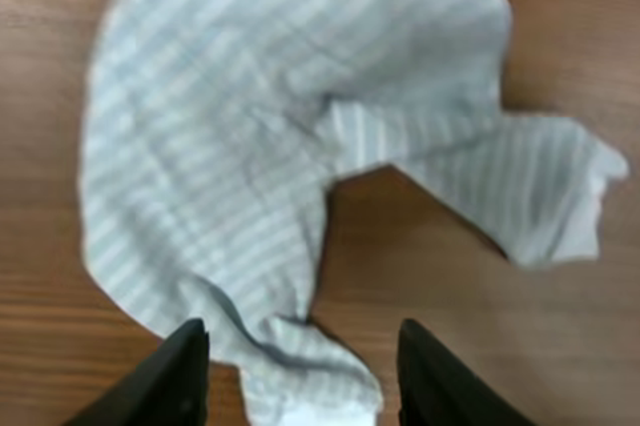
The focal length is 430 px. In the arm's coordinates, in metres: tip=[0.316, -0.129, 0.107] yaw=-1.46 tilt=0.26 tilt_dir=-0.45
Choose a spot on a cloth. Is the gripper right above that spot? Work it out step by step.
Cloth: pixel (281, 81)
Going straight down, the gripper lands at: (271, 201)
Gap right in the picture ≈ 0.005 m
Gap up in the picture ≈ 0.057 m
Picture right, in the arm's axes = (cos(yaw), sin(yaw)) = (cos(-1.46), sin(-1.46)) = (0.111, -0.994)
Picture up, in the arm's axes = (-sin(yaw), cos(yaw)) = (0.994, 0.111)
Move = gap right × picture right + gap up × picture up = 0.005 × (0.111, -0.994) + 0.057 × (0.994, 0.111) = (0.057, 0.001) m
Goal = tip + move = (0.316, -0.129) + (0.057, 0.001) = (0.373, -0.128) m
Distance to move = √(0.057² + 0.001²) = 0.057 m
Lined up (within 0.02 m)? 0.057 ≥ 0.02, so no
